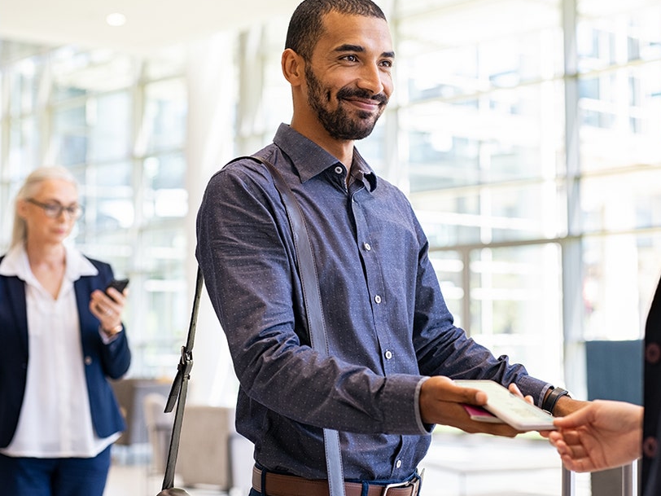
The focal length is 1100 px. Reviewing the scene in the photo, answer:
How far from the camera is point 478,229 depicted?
13.2 m

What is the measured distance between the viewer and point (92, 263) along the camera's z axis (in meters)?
4.23

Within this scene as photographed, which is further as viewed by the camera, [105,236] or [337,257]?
[105,236]

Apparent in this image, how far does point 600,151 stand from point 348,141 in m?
10.1

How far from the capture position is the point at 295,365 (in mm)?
1810

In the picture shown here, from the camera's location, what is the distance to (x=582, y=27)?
12.0 m

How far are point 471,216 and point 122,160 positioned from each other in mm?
6924

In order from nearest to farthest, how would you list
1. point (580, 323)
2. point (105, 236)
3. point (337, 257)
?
point (337, 257), point (580, 323), point (105, 236)

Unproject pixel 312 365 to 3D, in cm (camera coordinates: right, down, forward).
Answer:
(-3, 19, 180)

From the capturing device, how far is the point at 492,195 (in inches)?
512

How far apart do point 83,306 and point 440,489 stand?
304 inches

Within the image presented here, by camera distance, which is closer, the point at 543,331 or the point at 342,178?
the point at 342,178

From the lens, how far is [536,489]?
11.0 meters

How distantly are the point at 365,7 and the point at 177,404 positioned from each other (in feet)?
2.84

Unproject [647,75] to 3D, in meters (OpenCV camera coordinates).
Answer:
(3.34, -1.82, 11.63)

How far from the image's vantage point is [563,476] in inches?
89.9

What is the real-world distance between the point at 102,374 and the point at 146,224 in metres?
13.5

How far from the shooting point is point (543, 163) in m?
12.4

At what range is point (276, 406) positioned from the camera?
185 cm

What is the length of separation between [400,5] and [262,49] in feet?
8.59

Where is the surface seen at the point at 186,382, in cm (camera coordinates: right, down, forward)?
(-29, 27, 218)

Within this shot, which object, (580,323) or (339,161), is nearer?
(339,161)

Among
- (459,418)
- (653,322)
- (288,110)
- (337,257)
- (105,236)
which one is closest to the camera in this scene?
(653,322)
